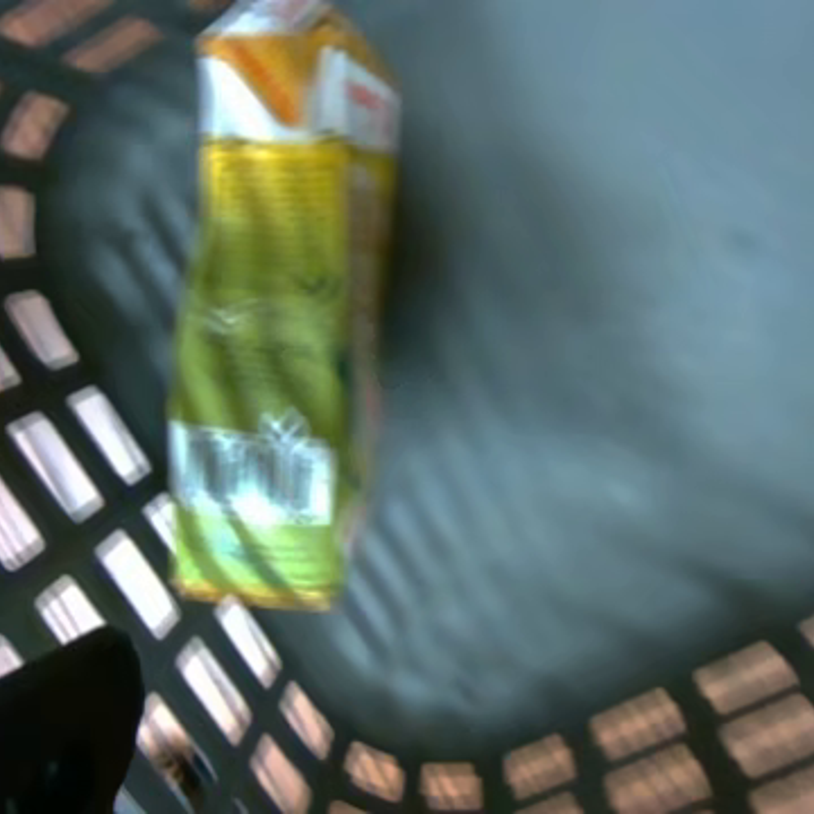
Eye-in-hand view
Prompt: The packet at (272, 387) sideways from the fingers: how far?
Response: 2 inches left.

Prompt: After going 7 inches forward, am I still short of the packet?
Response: No.

